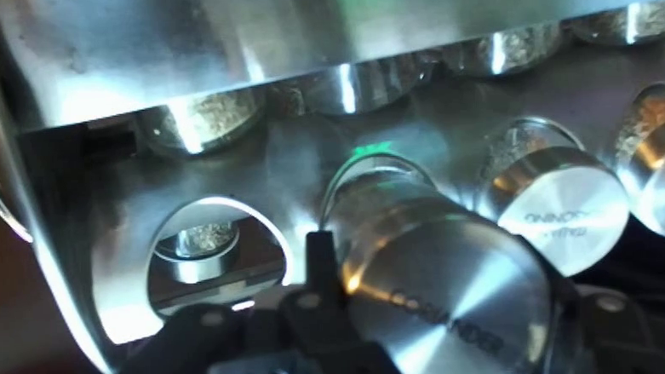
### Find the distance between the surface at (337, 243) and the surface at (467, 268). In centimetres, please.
It comes to 3.2 centimetres.

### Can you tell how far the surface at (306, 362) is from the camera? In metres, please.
It's roughly 0.103 metres from the lens.

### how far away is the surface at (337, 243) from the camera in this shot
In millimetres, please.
145 millimetres, roughly.

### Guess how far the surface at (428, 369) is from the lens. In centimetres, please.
About 12.9 centimetres.

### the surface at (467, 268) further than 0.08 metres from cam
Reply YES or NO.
YES

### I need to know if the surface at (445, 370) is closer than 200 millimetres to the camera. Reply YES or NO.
YES

